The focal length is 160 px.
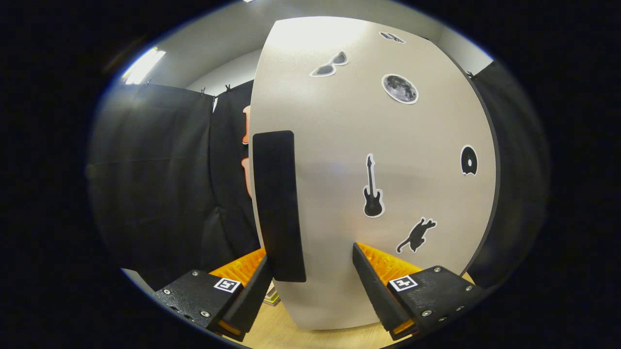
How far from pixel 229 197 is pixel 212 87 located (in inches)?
50.49

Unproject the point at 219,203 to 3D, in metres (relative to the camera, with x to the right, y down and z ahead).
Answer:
(-0.691, 0.191, 0.996)

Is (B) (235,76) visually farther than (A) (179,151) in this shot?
Yes

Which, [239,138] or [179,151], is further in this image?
[239,138]

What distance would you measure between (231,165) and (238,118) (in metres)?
0.411

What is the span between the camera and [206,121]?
982 mm

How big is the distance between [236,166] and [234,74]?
1.132m

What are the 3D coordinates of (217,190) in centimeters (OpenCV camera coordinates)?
(-70.3, 8.2, 99.7)

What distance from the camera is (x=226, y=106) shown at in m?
1.012

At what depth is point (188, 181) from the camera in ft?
2.726

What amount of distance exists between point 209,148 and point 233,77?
0.859 metres

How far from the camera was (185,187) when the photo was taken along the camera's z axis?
80.2cm

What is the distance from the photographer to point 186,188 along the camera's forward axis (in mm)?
809

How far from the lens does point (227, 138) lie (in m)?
1.020

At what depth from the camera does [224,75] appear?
107.2 centimetres

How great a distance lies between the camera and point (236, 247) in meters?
0.936
